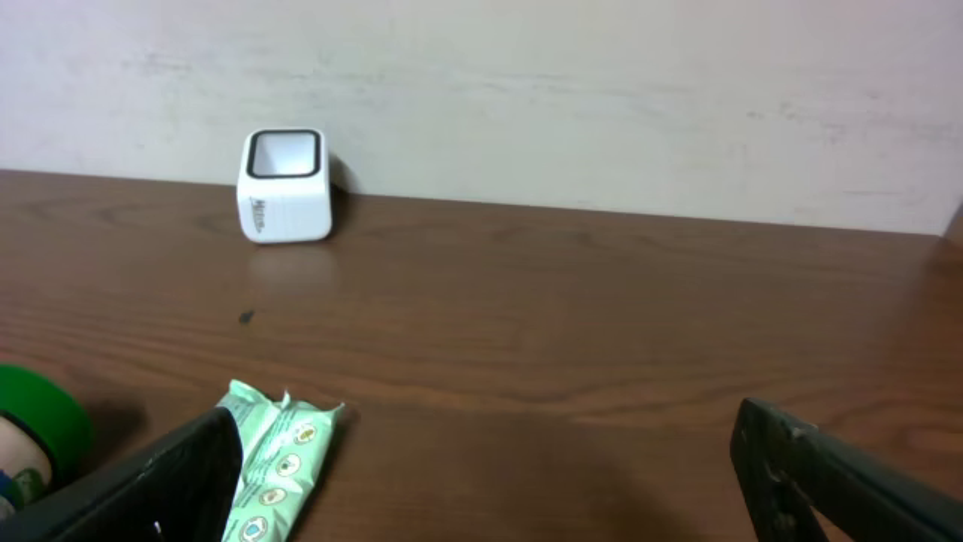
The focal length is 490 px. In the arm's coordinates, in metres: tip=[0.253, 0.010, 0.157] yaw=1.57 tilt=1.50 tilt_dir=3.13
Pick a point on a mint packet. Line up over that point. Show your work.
Mint packet: at (280, 452)
Spot straight below the gripper: below the picture
Offset right in the picture ≈ -0.101 m
Offset up in the picture ≈ 0.113 m
Picture right, in the arm's axes = (cos(yaw), sin(yaw)) = (cos(1.57), sin(1.57)) = (0.001, 1.000)
Picture up, in the arm's axes = (-sin(yaw), cos(yaw)) = (-1.000, 0.001)
Move = offset right · picture right + offset up · picture up = -0.101 · (0.001, 1.000) + 0.113 · (-1.000, 0.001) = (-0.113, -0.101) m
Target = tip + move = (0.253, 0.010) + (-0.113, -0.101) = (0.140, -0.091) m
Length of the move = √((-0.113)² + (-0.101)²) = 0.152 m
Lined up before the move (within 0.02 m)? 0.152 ≥ 0.02, so no
